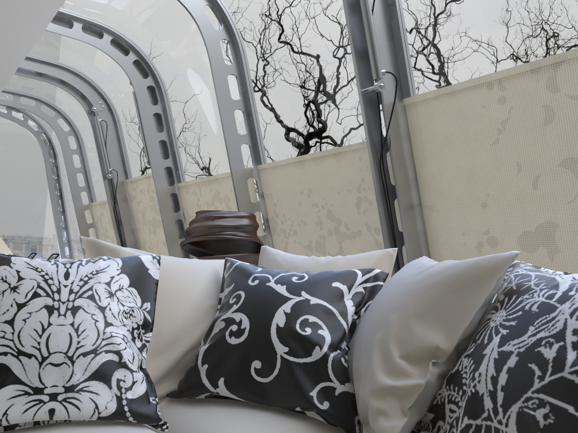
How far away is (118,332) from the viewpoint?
1316mm

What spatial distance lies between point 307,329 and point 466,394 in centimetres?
49

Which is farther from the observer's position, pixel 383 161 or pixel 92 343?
pixel 383 161

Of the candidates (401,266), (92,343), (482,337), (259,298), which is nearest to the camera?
(482,337)

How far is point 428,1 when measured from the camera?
2.85 m

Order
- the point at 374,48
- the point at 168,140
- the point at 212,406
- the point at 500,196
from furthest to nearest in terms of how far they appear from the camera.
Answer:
1. the point at 168,140
2. the point at 374,48
3. the point at 500,196
4. the point at 212,406

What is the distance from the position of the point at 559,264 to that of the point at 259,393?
1844mm

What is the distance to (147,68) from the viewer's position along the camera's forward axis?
17.7 feet

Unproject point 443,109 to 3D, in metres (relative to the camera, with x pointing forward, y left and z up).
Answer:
(2.83, -0.88, 0.61)

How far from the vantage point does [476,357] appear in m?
1.10

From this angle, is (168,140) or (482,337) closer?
(482,337)

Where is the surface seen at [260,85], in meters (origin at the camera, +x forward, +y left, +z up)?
(4.16, 0.24, 1.09)

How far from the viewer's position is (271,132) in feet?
13.7

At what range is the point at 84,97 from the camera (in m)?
6.48

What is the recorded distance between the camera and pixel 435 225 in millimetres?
3030

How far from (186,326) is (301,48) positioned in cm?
269

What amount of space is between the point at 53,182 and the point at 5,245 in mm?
1429

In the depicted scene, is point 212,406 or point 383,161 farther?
point 383,161

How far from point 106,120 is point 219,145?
98.4 inches

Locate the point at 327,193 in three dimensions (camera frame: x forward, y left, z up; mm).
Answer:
(3698, -286, 173)

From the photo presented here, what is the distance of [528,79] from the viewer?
2444mm

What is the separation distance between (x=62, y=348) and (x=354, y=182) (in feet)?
8.30

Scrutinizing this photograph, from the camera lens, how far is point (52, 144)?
8935 mm
